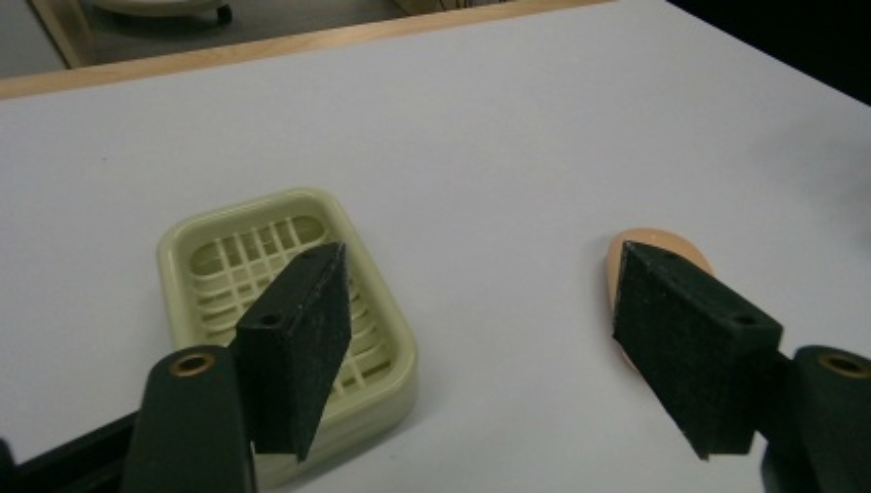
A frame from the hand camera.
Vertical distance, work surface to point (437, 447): 0.0 cm
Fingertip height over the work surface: 10.2 cm
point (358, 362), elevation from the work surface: 1.5 cm
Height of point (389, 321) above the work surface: 3.1 cm
